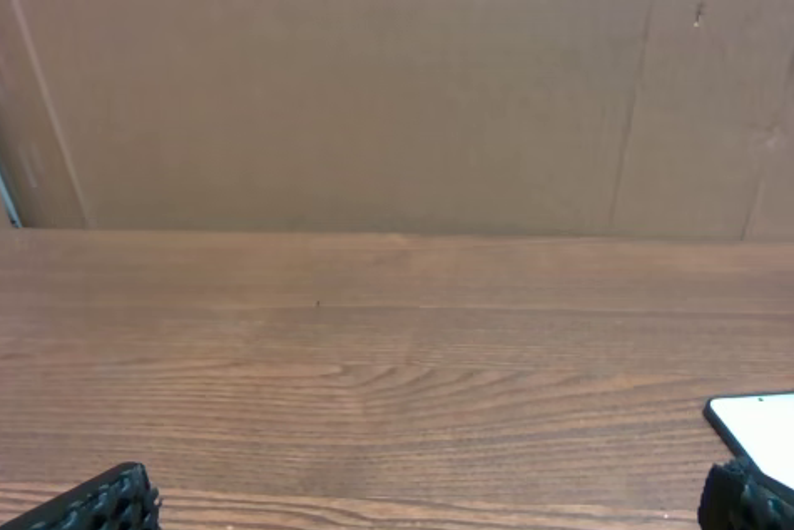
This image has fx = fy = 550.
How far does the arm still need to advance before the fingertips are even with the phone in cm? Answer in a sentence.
Along the gripper's pointing direction, the phone lies ahead of the fingertips by 19.1 cm.
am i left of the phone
yes
